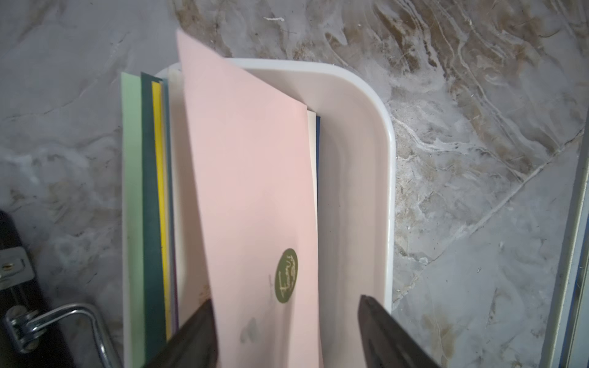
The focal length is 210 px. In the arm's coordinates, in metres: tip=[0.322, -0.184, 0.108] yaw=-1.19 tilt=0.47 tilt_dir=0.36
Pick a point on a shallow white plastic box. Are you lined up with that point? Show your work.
Shallow white plastic box: at (356, 139)
Where the gripper would land: (290, 276)
Offset right in the picture ~ 0.047 m
Offset up in the picture ~ 0.085 m
Picture right, in the arm's axes = (cos(yaw), sin(yaw)) = (cos(-1.19), sin(-1.19)) = (0.372, -0.928)
Picture up, in the arm's axes = (-sin(yaw), cos(yaw)) = (0.928, 0.372)
Move = offset right * picture right + offset up * picture up = 0.047 * (0.372, -0.928) + 0.085 * (0.928, 0.372) = (0.096, -0.012) m
Target = tip + move = (0.322, -0.184) + (0.096, -0.012) = (0.418, -0.196) m
Distance to move = sqrt(0.096**2 + (-0.012)**2) = 0.097 m
Lined up (within 0.02 m)? 0.097 >= 0.02, so no
